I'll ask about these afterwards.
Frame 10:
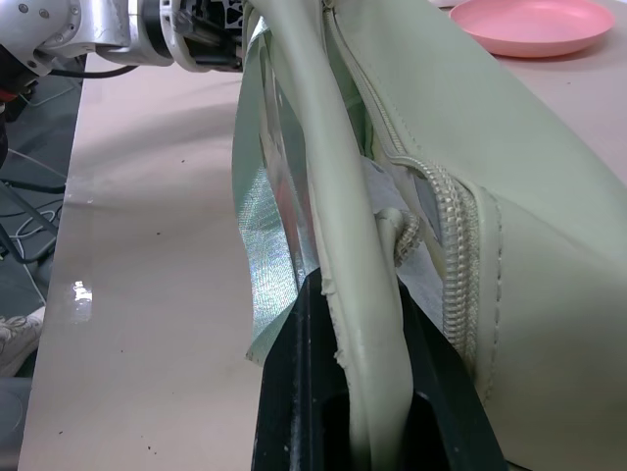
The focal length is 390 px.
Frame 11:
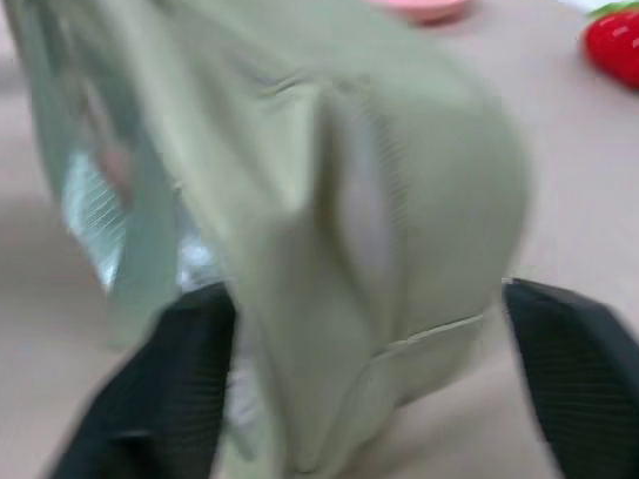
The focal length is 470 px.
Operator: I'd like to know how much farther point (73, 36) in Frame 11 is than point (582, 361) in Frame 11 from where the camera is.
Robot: Approximately 9.3 centimeters.
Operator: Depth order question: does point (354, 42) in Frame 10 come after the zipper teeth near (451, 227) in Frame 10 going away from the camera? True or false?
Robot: True.
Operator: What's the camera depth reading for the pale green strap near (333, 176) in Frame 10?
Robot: Approximately 6.7 centimeters.
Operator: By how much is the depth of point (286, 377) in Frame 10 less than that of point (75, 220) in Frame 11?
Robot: 15.2 centimeters.
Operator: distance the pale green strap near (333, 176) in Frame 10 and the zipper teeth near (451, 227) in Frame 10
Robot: Approximately 2.3 centimeters.
